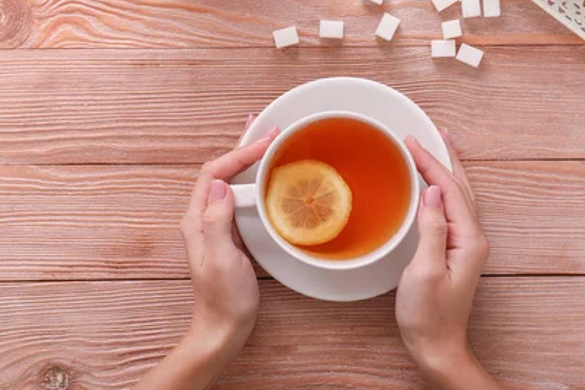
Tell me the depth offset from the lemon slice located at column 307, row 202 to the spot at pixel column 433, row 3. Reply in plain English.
I'd say 11.2 cm.
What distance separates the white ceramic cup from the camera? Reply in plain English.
63.9 cm, roughly.
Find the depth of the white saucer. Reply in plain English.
About 70.2 cm.
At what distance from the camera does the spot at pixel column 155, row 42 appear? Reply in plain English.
About 77.5 cm from the camera.
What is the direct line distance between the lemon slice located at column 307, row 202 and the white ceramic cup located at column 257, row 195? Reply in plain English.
Looks like 3.6 cm.
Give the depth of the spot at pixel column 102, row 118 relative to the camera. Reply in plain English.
The depth is 77.4 cm.
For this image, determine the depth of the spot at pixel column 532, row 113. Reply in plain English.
Roughly 77.2 cm from the viewpoint.
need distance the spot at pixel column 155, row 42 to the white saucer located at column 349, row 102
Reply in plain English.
It comes to 16.8 cm.
